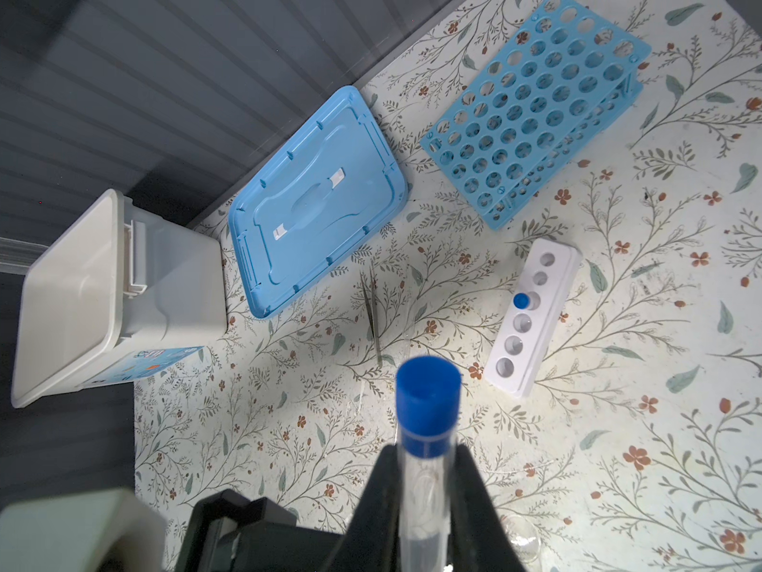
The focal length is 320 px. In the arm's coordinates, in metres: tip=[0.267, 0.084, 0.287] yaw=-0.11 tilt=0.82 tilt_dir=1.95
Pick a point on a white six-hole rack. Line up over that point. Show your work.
White six-hole rack: at (544, 322)
Where the gripper would land: (543, 388)
Offset right in the picture ≈ 0.012 m
Offset up in the picture ≈ 0.059 m
Picture right, in the arm's axes = (cos(yaw), sin(yaw)) = (cos(-0.11), sin(-0.11)) = (0.994, -0.110)
Picture up, in the arm's axes = (-sin(yaw), cos(yaw)) = (0.110, 0.994)
Move = offset right × picture right + offset up × picture up = 0.012 × (0.994, -0.110) + 0.059 × (0.110, 0.994) = (0.018, 0.057) m
Target = tip + move = (0.267, 0.084) + (0.018, 0.057) = (0.285, 0.141) m
Distance to move = √(0.018² + 0.057²) = 0.060 m
Already lined up (within 0.02 m)? 0.060 ≥ 0.02, so no
